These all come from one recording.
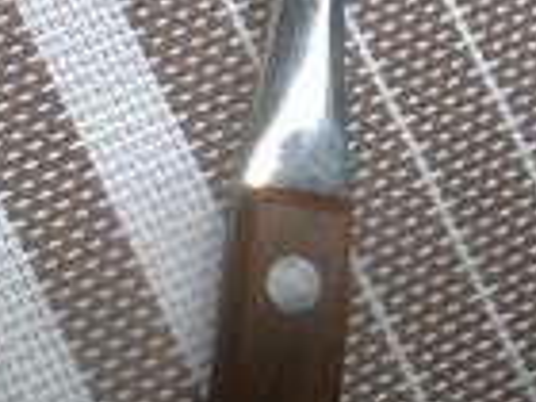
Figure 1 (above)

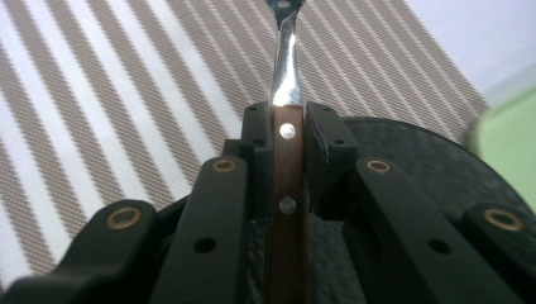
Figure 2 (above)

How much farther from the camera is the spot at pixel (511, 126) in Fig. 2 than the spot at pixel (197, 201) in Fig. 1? 0.084 metres
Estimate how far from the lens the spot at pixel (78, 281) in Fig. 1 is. 0.092 metres
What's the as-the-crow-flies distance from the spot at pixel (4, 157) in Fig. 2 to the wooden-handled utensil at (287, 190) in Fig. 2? 0.158 metres
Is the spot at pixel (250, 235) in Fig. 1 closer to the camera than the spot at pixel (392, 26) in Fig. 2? Yes
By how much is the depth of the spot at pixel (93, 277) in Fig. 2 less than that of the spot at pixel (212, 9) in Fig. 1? 0.055 metres
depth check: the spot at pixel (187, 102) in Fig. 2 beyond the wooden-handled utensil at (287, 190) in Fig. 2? Yes
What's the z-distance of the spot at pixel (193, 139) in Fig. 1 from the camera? 0.097 metres
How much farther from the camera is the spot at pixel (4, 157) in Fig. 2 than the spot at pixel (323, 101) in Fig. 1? 0.061 metres
